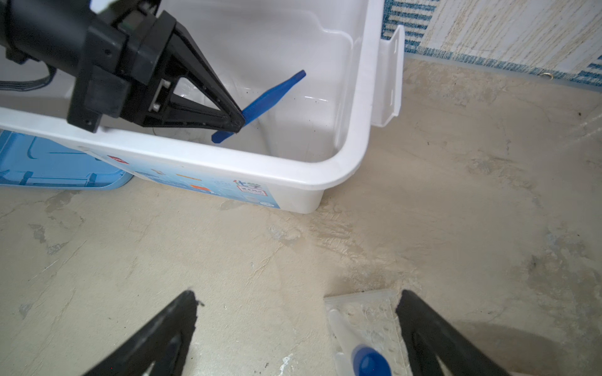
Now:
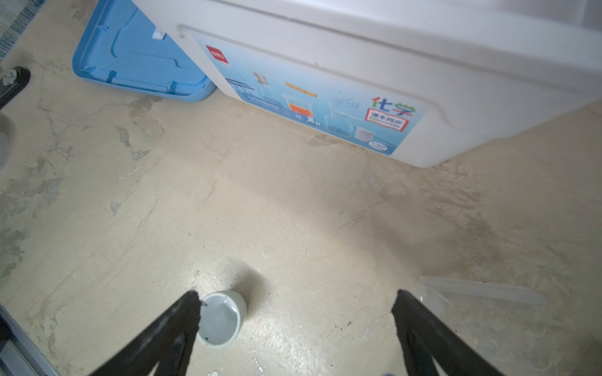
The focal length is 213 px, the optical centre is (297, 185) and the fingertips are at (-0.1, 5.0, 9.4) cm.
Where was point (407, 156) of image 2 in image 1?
[290, 208]
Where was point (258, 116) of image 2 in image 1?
[174, 192]
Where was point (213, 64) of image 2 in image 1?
[120, 164]
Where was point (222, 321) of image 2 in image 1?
out of view
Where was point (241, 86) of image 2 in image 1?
[149, 175]
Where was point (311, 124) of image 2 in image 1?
[216, 195]
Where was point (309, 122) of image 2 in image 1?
[213, 193]
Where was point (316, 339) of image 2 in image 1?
out of view
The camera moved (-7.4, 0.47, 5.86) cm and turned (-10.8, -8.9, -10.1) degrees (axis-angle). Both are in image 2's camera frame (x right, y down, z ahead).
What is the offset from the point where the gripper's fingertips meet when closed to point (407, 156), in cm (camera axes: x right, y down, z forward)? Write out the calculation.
In image 1: (290, 208)
Lens distortion: small
Corrected for the turn = (290, 208) rotated by (10.8, 8.9, 10.1) degrees = (323, 169)
Disparity in x = 323 - 407 = -84 px
Pixels from centre = 323 - 297 = 26 px
Depth = (focal length × move right - pixels from centre × move ahead) / disparity = (213 × (-7.4) - 26 × 5.86) / (-84) = (-1576.2 - 152.36) / (-84) = -1728.56 / (-84) = 20.6 cm
Right of the camera ≈ 10.6 cm
Down from the camera ≈ -2.6 cm
Offset = (right, down, depth) - fingertips = (10.6, -2.6, 20.6) - (-0.1, 5.0, 9.4) = (10.7, -7.6, 11.2) cm
Between the fingers? no
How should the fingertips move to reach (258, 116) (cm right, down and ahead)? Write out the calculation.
In image 1: (174, 192)
Lens distortion: small
Corrected for the turn = (174, 192) rotated by (10.8, 8.9, 10.1) degrees = (217, 135)
Disparity in x = 217 - 258 = -41 px
Pixels from centre = 217 - 297 = -80 px
Depth = (focal length × move right - pixels from centre × move ahead) / disparity = (213 × (-7.4) - (-80) × 5.86) / (-41) = (-1576.2 - (-468.8)) / (-41) = -1107.4 / (-41) = 27.0 cm
Right of the camera ≈ -5.0 cm
Down from the camera ≈ -8.2 cm
Offset = (right, down, depth) - fingertips = (-5.0, -8.2, 27.0) - (-0.1, 5.0, 9.4) = (-4.9, -13.2, 17.6) cm
Between the fingers? no
